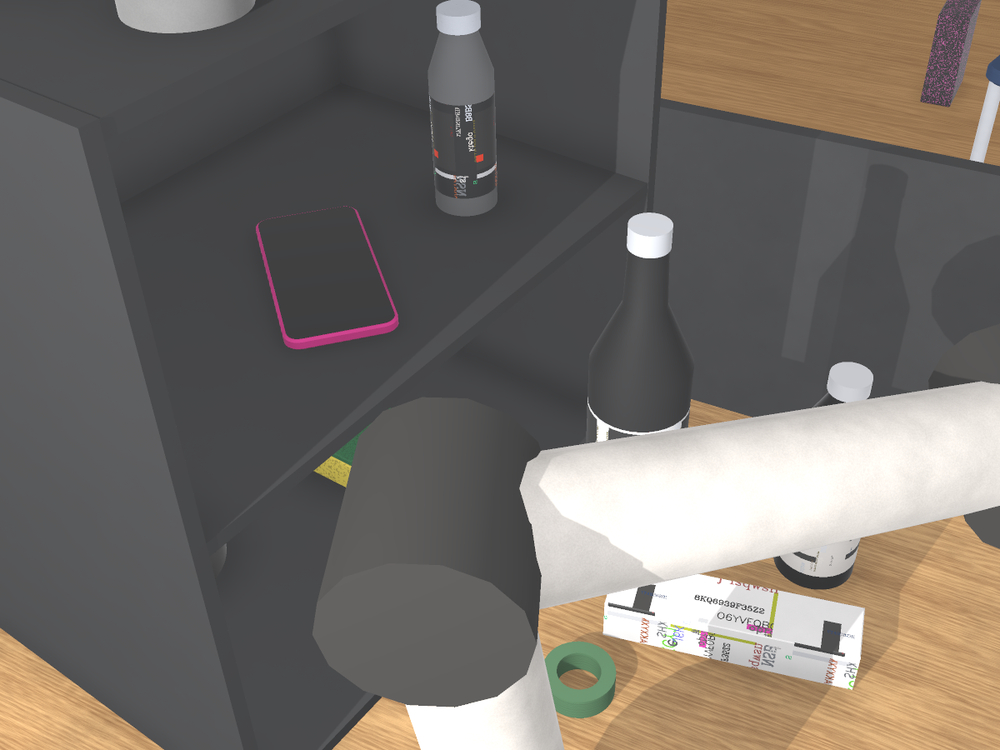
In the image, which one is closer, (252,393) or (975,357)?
(975,357)

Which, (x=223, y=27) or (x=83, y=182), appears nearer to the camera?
(x=83, y=182)

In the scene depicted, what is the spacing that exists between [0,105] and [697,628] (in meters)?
0.592

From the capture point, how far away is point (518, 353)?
1.124m

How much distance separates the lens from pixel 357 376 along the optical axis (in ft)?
2.459

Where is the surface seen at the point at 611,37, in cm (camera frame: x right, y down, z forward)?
(8.1, -24.5, 87.6)

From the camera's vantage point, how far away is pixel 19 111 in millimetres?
499

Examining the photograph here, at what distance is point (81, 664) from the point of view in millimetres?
854

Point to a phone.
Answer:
(324,278)

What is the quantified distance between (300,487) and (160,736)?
0.846 ft

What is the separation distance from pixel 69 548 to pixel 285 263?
0.237 meters

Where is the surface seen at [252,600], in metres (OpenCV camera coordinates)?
(-0.192, 0.175, 0.933)

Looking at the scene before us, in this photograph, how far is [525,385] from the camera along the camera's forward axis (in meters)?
1.130

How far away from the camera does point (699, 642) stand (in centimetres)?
88.5

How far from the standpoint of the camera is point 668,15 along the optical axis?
3.761 m

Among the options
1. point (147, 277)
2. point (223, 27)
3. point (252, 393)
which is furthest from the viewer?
point (147, 277)

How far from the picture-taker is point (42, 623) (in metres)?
0.859

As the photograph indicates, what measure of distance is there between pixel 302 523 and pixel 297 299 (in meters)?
0.262
